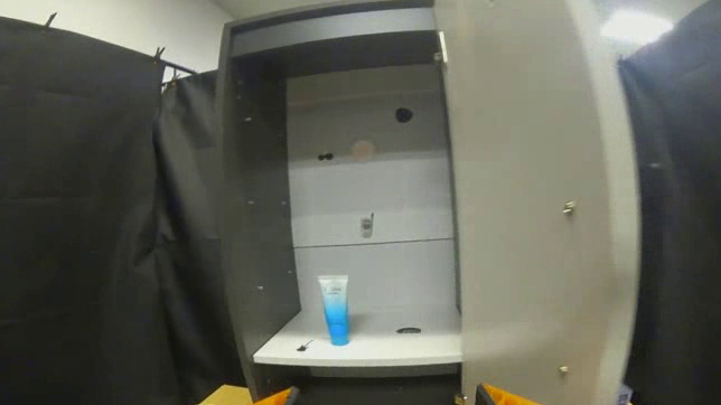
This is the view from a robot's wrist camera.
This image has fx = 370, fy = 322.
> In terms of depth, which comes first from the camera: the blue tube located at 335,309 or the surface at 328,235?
blue tube located at 335,309
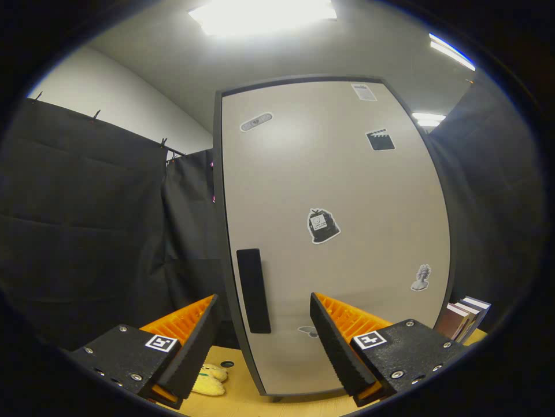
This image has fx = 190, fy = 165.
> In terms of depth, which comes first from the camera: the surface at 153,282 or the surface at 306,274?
surface at 306,274
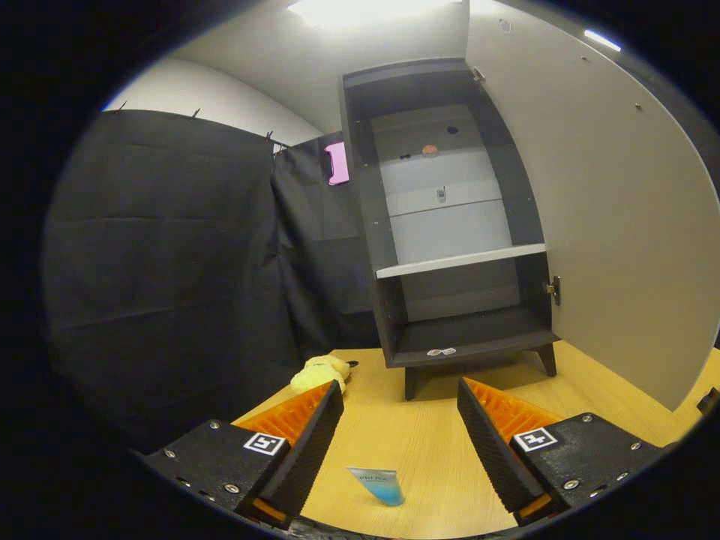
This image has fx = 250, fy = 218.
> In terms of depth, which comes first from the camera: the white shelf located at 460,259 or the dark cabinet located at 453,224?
white shelf
